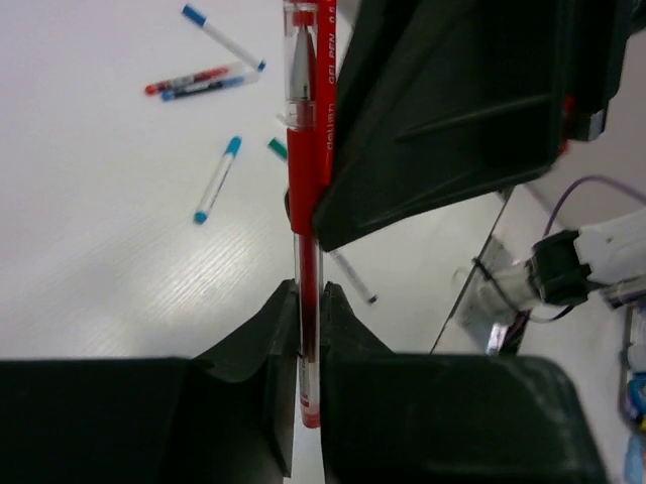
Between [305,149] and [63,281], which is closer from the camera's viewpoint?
[305,149]

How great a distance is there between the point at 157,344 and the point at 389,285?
0.29 metres

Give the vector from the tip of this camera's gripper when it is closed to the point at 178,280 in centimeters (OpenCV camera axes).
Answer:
(-13.6, 1.9, 23.0)

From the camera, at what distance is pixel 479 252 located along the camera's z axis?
0.64 meters

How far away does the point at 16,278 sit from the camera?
0.31 metres

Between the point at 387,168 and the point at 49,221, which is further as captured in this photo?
the point at 49,221

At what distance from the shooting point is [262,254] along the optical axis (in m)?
0.44

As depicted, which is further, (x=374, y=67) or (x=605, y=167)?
(x=605, y=167)

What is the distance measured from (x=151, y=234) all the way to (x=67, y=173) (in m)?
0.09

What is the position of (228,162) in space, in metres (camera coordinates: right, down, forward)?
(-0.113, -0.092, 0.456)

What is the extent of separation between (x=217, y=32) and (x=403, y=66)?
51.9 centimetres

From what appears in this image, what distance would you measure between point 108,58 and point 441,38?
0.45m

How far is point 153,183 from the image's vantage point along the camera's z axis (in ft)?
1.33

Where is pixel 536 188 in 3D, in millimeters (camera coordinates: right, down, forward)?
(425, -110, 797)

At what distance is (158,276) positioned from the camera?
37.1 centimetres

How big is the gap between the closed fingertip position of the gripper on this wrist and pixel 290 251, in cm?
31.0

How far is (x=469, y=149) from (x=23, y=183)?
382 mm

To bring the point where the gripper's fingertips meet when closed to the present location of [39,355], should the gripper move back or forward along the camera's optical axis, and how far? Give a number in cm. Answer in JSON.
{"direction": "forward", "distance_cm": 15.4}

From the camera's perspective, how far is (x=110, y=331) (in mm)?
334

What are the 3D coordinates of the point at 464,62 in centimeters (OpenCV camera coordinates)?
(3.8, -5.0, 10.8)

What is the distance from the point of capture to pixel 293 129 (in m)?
0.10

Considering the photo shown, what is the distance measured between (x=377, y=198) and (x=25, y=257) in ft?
1.11

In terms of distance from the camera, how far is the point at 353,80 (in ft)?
0.39

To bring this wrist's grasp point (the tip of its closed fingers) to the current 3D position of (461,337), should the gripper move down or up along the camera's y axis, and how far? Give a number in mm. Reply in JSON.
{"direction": "down", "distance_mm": 112}

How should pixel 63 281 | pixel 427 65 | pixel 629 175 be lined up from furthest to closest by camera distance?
pixel 629 175
pixel 63 281
pixel 427 65

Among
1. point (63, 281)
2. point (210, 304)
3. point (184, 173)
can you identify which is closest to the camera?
point (63, 281)

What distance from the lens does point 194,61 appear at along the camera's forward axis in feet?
1.62
